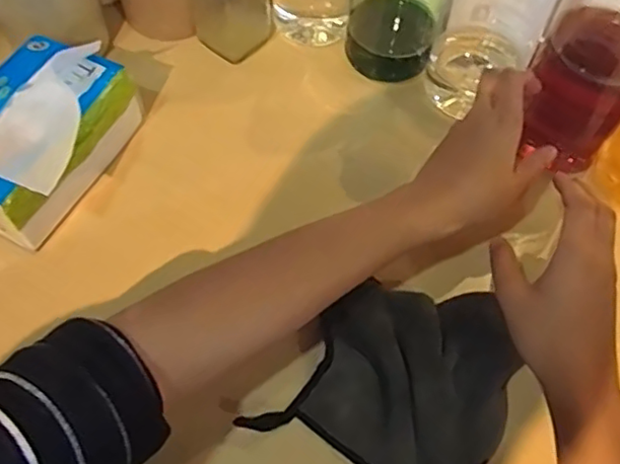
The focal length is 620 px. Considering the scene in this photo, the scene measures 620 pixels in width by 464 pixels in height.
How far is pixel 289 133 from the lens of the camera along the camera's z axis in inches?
21.14

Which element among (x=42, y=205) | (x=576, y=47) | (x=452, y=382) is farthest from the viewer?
(x=576, y=47)

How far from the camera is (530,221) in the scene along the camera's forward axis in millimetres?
500

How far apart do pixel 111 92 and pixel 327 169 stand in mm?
183

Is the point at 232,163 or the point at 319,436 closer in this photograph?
the point at 319,436

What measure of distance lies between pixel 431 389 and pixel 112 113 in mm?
314

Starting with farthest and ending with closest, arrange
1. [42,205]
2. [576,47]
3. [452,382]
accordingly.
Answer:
[576,47] > [42,205] > [452,382]

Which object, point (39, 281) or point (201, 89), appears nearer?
point (39, 281)

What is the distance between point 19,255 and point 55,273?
0.029 meters

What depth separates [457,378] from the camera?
0.414 metres

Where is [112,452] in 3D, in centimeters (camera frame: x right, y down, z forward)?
(-10.2, 11.4, 32.9)

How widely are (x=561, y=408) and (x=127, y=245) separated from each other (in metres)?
0.326

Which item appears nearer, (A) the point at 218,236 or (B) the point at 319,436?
(B) the point at 319,436

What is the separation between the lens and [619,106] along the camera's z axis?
0.455 m

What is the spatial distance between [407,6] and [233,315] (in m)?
0.326

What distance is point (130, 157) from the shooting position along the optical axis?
0.520 m

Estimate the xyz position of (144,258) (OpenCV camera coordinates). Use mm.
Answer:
(-128, 20, 484)

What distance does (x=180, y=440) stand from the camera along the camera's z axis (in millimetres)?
414

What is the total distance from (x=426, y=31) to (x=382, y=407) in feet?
1.051

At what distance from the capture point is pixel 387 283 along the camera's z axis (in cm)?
47.5

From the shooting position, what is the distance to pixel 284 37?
1.918 ft

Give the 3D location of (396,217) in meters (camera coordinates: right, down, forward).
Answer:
(0.055, -0.010, 0.393)

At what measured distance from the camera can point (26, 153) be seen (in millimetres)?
437
